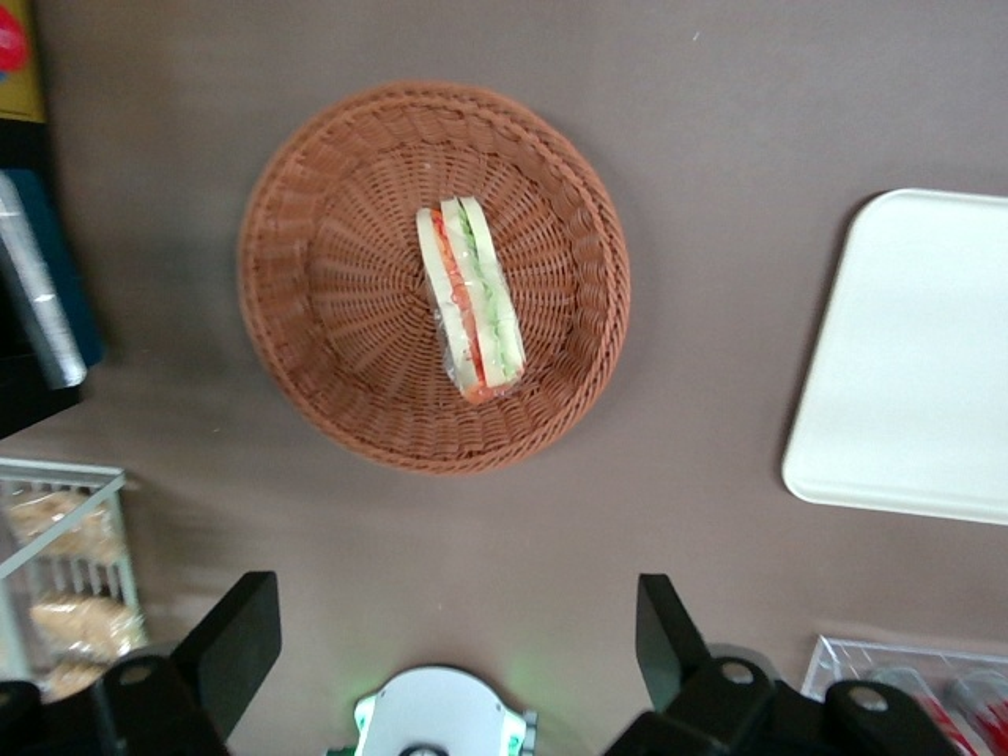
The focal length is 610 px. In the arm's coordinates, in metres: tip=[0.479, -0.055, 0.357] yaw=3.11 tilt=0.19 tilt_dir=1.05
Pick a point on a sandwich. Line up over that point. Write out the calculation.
Sandwich: at (468, 300)
Going straight down, the gripper lands at: (521, 339)
Gap right in the picture ≈ -0.036 m
Gap up in the picture ≈ 0.023 m
Picture right, in the arm's axes = (cos(yaw), sin(yaw)) = (cos(3.11), sin(3.11)) = (-1.000, 0.032)
Picture up, in the arm's axes = (-sin(yaw), cos(yaw)) = (-0.032, -1.000)
Move = gap right · picture right + gap up · picture up = -0.036 · (-1.000, 0.032) + 0.023 · (-0.032, -1.000) = (0.035, -0.024) m
Goal = tip + move = (0.479, -0.055) + (0.035, -0.024) = (0.514, -0.079) m
Distance to move = √(0.035² + (-0.024)²) = 0.042 m
Lined up before the move (within 0.02 m)? 0.042 ≥ 0.02, so no
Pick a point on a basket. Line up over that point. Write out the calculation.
Basket: at (331, 300)
Going straight down, the gripper lands at: (521, 339)
Gap right in the picture ≈ -0.163 m
Gap up in the picture ≈ 0.006 m
Picture right, in the arm's axes = (cos(yaw), sin(yaw)) = (cos(3.11), sin(3.11)) = (-1.000, 0.032)
Picture up, in the arm's axes = (-sin(yaw), cos(yaw)) = (-0.032, -1.000)
Move = gap right · picture right + gap up · picture up = -0.163 · (-1.000, 0.032) + 0.006 · (-0.032, -1.000) = (0.163, -0.011) m
Goal = tip + move = (0.479, -0.055) + (0.163, -0.011) = (0.642, -0.066) m
Distance to move = √(0.163² + (-0.011)²) = 0.163 m
Lined up before the move (within 0.02 m)? 0.163 ≥ 0.02, so no
